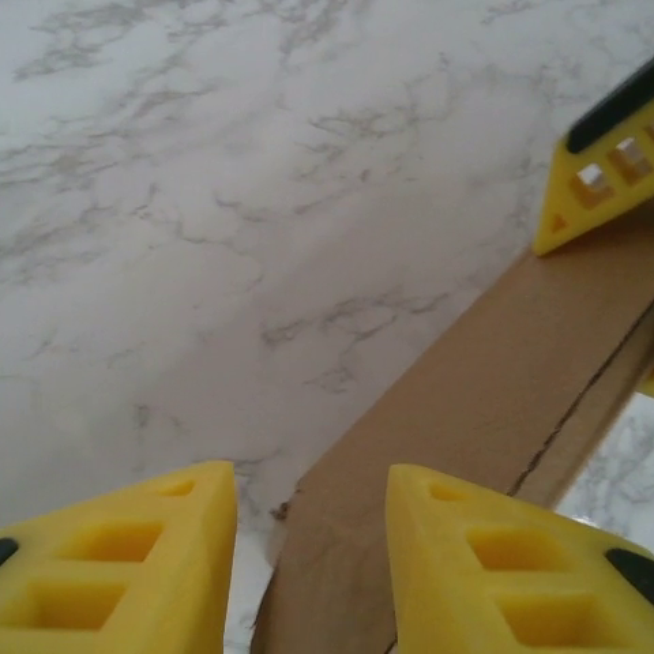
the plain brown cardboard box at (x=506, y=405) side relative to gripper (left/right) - Right.
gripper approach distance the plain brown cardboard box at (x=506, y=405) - 3.9 cm.
